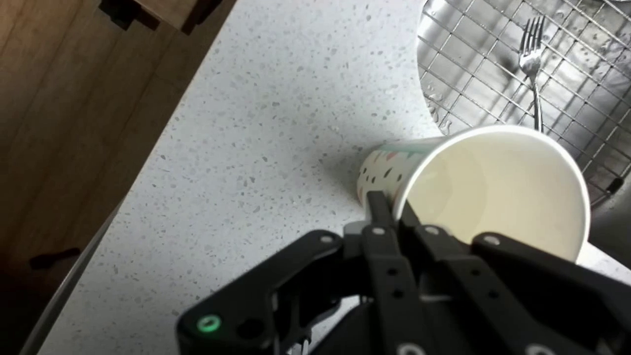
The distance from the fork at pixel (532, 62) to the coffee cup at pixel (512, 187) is 0.34 meters.
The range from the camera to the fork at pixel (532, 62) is 0.46 meters.
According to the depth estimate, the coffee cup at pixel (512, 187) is 0.20 meters from the camera.
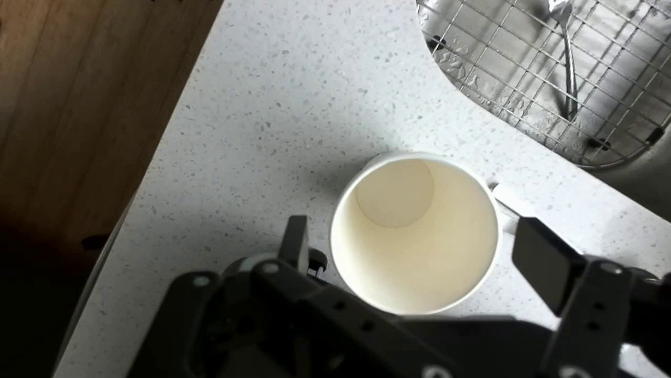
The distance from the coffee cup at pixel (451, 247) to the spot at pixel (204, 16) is 1.19 meters.
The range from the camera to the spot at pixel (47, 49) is 1.20 meters.
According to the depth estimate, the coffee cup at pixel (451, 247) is 0.24 meters from the camera.
